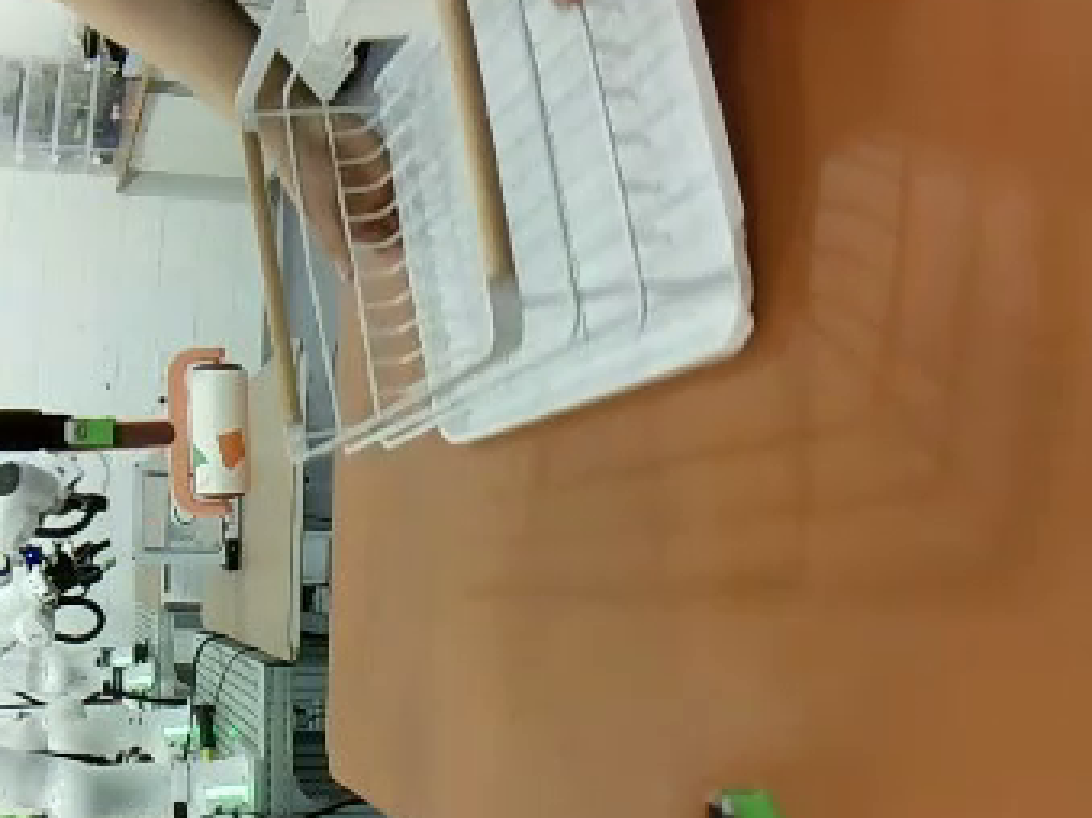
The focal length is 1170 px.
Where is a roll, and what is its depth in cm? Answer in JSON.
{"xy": [217, 388], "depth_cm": 91.8}
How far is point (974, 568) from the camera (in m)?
0.417
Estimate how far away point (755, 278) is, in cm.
56.5
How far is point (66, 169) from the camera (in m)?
3.766
